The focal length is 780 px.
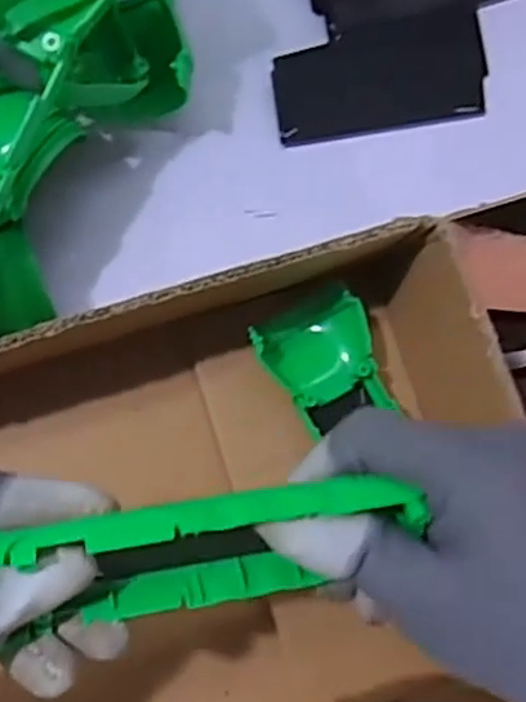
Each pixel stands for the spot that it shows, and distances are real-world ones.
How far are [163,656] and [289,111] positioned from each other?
0.249m

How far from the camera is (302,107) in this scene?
1.116 feet

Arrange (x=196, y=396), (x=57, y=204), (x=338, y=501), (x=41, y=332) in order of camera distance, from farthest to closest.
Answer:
(x=196, y=396) > (x=57, y=204) > (x=41, y=332) > (x=338, y=501)

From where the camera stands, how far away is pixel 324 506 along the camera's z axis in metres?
0.234

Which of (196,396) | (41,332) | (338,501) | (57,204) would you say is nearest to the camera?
(338,501)

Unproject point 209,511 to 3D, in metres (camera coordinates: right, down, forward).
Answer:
(-0.016, 0.047, 0.229)

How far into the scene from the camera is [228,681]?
356 mm

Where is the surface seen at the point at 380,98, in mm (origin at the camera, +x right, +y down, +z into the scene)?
(51, -109, 348)

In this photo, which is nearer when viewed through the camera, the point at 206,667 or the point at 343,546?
the point at 343,546

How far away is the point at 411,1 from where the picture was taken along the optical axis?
0.345 m

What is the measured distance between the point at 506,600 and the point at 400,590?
30 mm

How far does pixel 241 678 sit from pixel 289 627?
0.032 metres

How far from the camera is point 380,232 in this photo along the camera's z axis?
1.043 feet

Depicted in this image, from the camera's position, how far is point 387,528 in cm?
24.0

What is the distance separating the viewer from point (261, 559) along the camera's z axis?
258mm

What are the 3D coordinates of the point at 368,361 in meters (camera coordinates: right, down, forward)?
(0.048, 0.005, 0.359)

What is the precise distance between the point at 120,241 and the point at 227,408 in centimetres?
9.3

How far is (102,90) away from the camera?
0.298m

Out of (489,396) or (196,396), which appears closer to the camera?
(489,396)

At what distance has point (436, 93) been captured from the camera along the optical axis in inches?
13.79

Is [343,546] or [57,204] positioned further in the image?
[57,204]

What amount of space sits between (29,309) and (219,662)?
0.183 meters

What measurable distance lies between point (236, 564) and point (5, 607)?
2.97 inches
